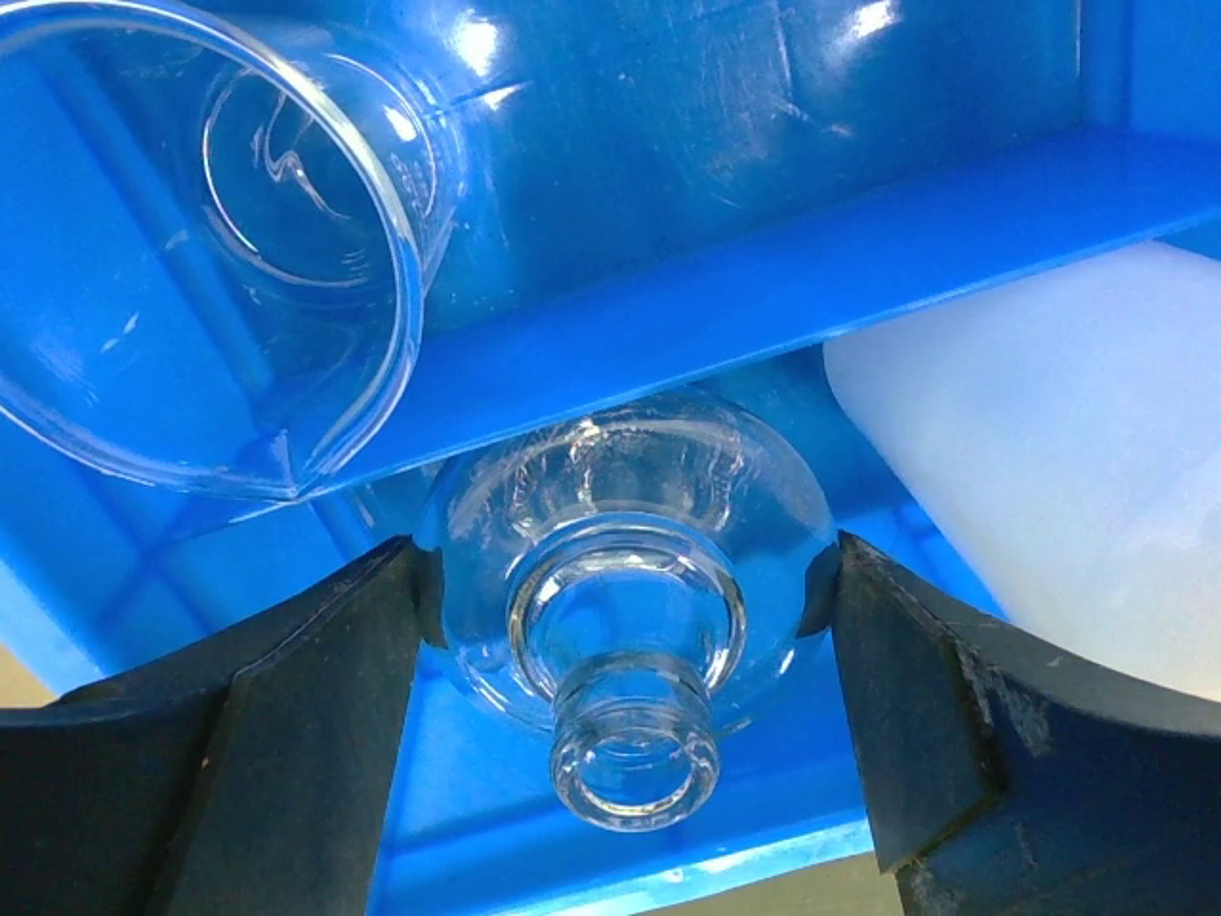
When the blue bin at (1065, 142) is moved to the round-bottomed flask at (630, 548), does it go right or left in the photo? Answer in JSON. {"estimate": "left"}
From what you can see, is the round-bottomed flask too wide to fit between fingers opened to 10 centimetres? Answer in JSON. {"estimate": false}
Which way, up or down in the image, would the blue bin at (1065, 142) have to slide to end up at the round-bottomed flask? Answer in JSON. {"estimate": "down"}
